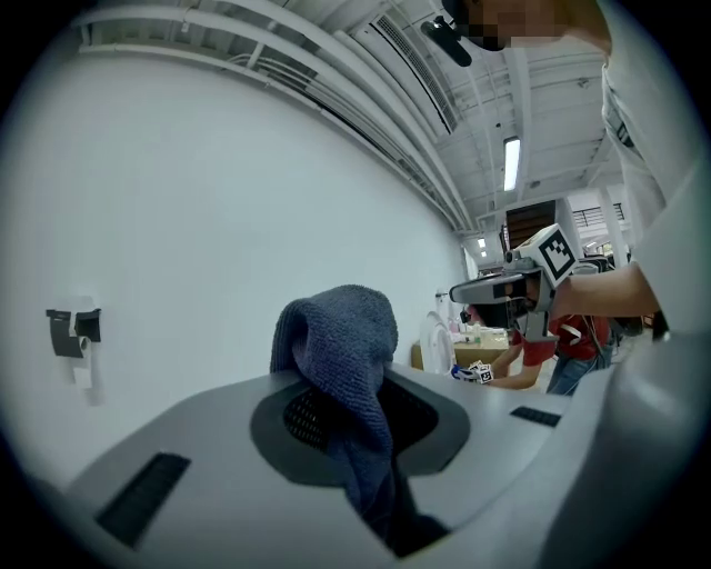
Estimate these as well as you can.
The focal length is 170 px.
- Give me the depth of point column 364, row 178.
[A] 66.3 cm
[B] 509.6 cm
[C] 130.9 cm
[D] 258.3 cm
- C
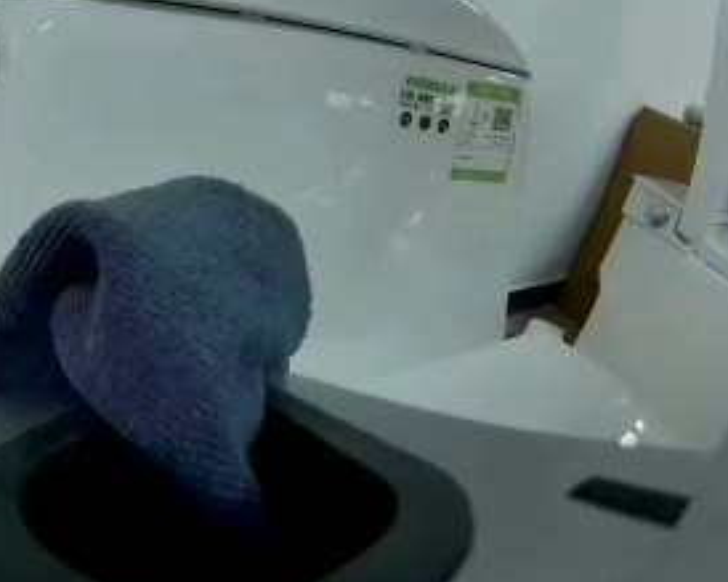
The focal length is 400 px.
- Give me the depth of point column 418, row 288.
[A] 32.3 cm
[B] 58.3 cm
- A
